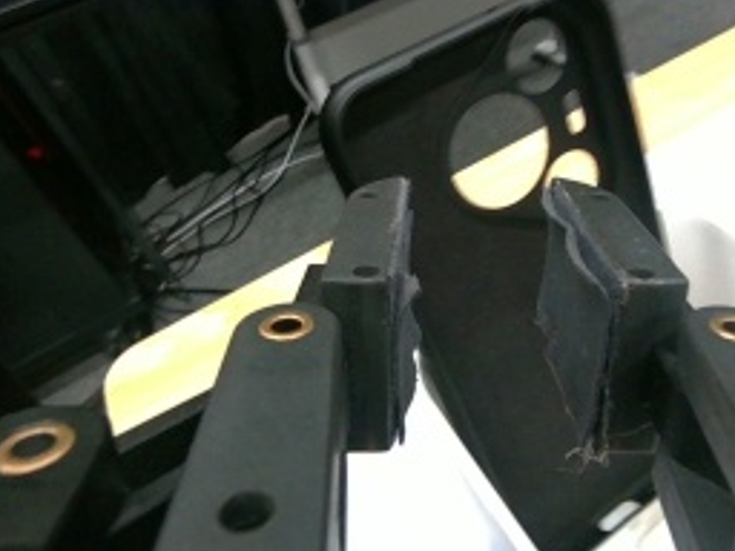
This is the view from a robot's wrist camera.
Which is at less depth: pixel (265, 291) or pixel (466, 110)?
pixel (466, 110)
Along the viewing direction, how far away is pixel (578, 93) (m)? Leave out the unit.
0.151
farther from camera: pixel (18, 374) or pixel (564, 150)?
pixel (18, 374)
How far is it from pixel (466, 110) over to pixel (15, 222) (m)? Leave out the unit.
1.296
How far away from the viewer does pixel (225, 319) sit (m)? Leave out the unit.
0.388
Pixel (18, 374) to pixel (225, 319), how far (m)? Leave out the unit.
1.171
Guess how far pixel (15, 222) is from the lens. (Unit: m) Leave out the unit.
1.244
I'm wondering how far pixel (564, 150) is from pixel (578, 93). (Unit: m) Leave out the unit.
0.015
